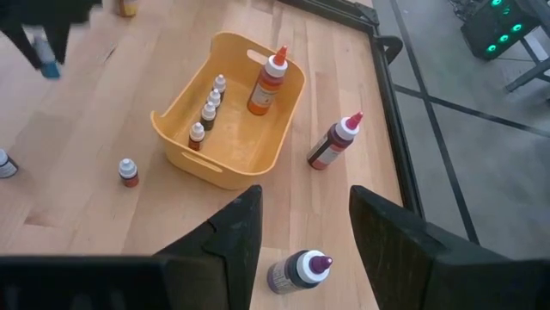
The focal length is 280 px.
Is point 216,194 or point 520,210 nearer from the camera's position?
point 216,194

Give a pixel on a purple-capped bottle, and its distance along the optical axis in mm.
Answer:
(296, 269), 261 mm

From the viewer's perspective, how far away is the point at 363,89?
56.6cm

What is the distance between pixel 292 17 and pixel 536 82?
3.611 metres

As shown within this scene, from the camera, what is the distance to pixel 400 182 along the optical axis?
466 millimetres

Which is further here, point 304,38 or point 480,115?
point 480,115

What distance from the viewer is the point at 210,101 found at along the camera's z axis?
0.380 meters

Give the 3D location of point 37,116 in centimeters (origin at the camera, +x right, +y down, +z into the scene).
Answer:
(-28.0, -4.4, 32.9)

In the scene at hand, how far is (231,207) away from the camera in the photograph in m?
0.085

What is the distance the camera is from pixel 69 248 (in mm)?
276

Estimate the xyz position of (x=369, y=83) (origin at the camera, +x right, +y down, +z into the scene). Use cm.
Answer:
(20.2, -14.6, 58.4)

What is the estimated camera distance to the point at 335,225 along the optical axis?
1.284ft

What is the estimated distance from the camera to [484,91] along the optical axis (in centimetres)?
253.0

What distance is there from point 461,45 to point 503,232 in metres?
2.131

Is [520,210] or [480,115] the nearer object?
[520,210]

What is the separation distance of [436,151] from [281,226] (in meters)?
1.866

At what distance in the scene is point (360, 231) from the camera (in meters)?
0.093

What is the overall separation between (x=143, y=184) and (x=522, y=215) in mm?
2354
